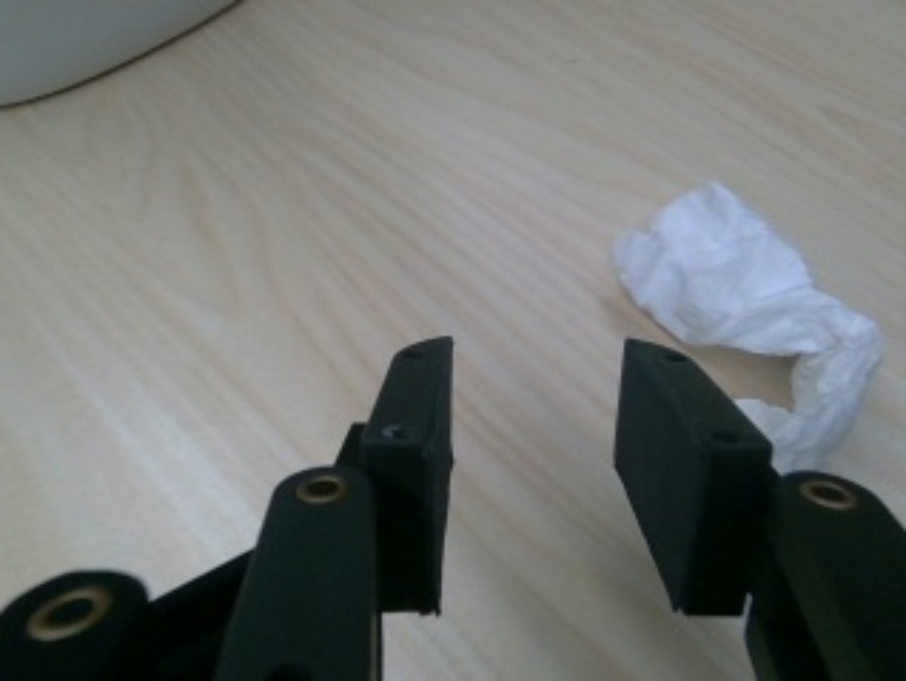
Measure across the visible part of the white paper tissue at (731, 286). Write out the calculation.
Real size ≈ 7.6 cm
Edge pixels: (665, 208), (850, 424)
Size in pixels = sqrt((850 - 665)^2 + (424 - 208)^2) = 284 px
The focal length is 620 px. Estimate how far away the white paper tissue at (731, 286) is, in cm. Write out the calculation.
Depth = focal length * real size / size in pixels = 620 * 7.6 / 284 = 16.6 cm
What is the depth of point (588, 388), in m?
0.177
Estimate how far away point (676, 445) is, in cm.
7.9
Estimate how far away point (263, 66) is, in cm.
24.3
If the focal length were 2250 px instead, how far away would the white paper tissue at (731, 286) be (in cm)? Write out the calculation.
Depth = focal length * real size / size in pixels = 2250 * 7.6 / 284 = 60.2 cm
